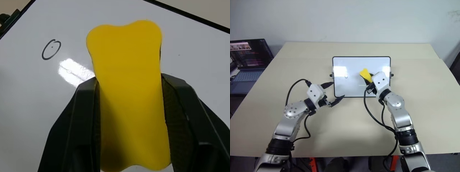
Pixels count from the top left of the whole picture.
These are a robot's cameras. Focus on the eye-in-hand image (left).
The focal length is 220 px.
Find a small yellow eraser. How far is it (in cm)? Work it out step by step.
Position in the image: (129, 92)
Edges: (123, 25), (132, 165)
Size in pixels = sqrt((132 - 123)**2 + (165 - 25)**2) = 140 px
Physical size ~ 6.2 cm
Distance from the camera = focal length * physical size / size in pixels = 220 * 6.2 / 140 = 9.7 cm
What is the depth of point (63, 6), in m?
0.225
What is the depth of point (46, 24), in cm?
22.0
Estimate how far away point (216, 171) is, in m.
0.061
